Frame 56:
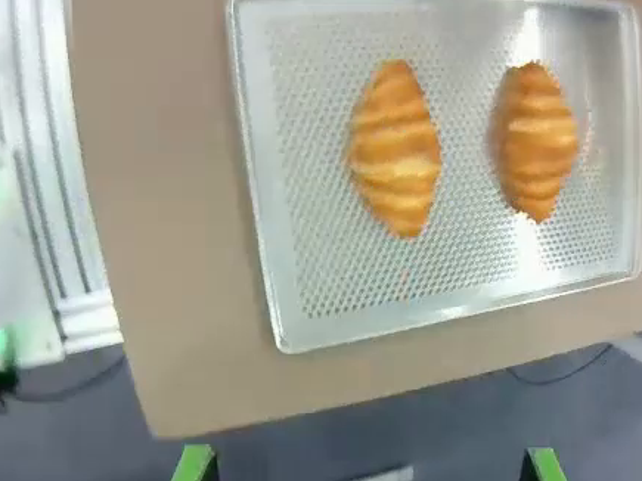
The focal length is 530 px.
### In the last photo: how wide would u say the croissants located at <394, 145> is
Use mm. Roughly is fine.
73 mm

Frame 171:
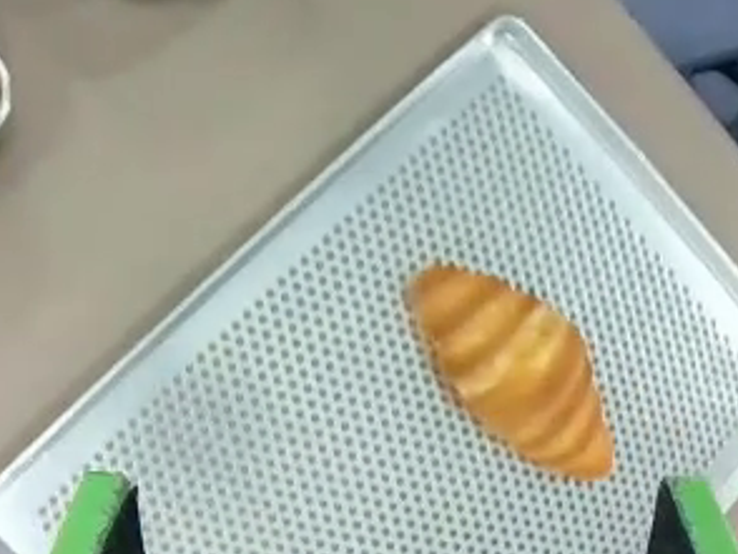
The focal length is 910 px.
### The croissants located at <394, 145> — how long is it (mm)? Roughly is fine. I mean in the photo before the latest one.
145 mm

